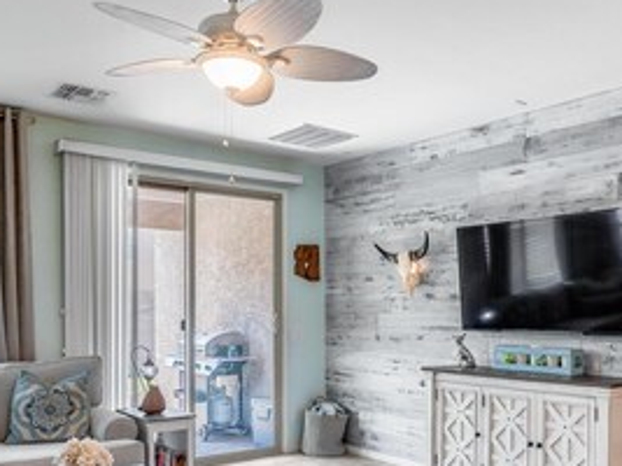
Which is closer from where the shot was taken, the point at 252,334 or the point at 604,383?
the point at 604,383

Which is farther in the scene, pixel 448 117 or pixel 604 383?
pixel 448 117

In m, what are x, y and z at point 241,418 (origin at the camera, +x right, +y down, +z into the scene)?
(-0.62, 1.67, 5.83)

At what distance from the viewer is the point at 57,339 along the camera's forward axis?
480 centimetres

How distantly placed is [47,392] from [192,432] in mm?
1016

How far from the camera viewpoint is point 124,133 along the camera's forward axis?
17.4ft

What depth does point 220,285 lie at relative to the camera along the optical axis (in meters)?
5.75

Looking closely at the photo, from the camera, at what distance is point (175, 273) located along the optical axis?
5.53 meters

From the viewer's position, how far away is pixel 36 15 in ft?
10.9

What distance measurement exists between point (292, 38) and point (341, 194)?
12.0ft

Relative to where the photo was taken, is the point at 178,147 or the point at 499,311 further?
the point at 178,147

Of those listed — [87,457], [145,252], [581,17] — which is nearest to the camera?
[87,457]

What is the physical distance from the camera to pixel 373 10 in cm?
319

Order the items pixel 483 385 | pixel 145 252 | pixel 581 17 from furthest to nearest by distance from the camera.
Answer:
pixel 145 252 > pixel 483 385 > pixel 581 17

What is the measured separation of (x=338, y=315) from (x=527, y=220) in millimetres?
2197

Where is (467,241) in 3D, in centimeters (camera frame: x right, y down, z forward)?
(116, 8, 492)

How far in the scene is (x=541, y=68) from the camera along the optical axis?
12.7ft

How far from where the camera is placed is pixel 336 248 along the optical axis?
625cm

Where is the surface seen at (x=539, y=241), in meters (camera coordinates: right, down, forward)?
(1.53, 0.07, 4.42)

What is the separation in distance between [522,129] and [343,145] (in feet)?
5.04

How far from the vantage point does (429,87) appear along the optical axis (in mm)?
4233

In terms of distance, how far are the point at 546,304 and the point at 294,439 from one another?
8.92 feet

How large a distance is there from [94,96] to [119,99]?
0.51ft
